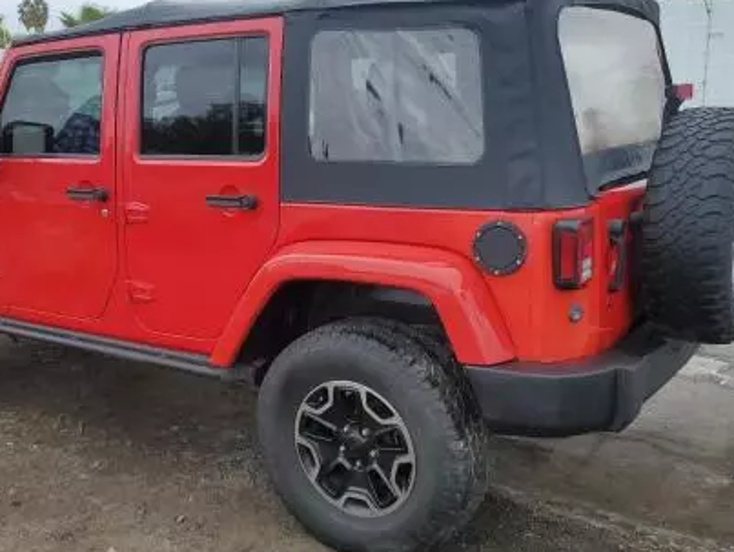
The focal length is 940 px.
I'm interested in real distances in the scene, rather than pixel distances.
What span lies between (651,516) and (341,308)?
4.55 feet

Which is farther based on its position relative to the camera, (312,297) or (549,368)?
(312,297)

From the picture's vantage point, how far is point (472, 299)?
2.84 meters

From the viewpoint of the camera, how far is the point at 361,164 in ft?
10.1

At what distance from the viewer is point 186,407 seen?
460cm

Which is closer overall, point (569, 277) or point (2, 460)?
point (569, 277)

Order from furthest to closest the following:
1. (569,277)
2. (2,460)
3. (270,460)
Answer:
1. (2,460)
2. (270,460)
3. (569,277)

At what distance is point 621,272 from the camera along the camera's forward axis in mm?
3086

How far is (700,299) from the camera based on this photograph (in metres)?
2.97

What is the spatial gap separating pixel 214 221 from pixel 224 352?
0.48 metres

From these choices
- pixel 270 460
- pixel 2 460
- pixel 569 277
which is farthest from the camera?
pixel 2 460

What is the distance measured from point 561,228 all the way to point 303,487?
1273 millimetres

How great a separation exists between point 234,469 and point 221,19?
5.98ft

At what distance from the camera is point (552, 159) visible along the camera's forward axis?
2.83 metres

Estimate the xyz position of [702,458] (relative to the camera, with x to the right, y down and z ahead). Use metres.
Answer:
(1.42, 0.77, 4.10)

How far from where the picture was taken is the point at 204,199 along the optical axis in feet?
11.1

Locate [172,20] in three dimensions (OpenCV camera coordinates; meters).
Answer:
(-0.74, -0.96, 3.50)

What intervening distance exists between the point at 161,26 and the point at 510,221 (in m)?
1.61

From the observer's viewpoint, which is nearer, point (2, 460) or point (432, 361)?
point (432, 361)

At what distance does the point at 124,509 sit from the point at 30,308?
109 cm

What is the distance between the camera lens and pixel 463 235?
2900 millimetres

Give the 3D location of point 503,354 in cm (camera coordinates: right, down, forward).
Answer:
(41, 24, 285)

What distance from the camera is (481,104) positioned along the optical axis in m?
2.90
